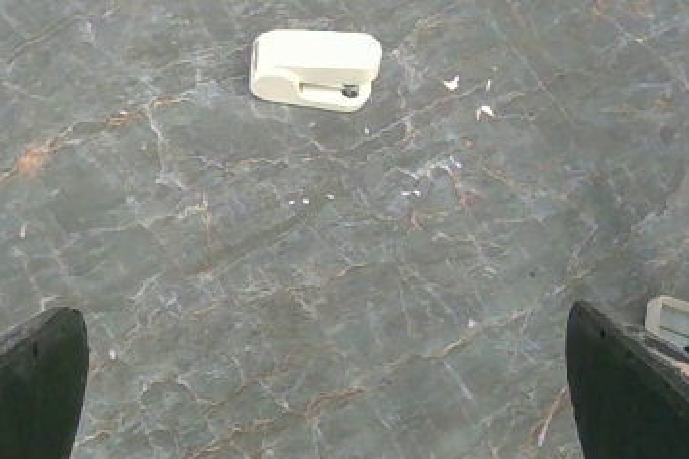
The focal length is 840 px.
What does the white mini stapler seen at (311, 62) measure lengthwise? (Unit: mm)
Around 64 mm.

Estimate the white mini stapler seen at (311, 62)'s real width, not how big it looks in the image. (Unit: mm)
Around 41 mm.

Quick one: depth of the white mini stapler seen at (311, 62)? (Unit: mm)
Around 422 mm.

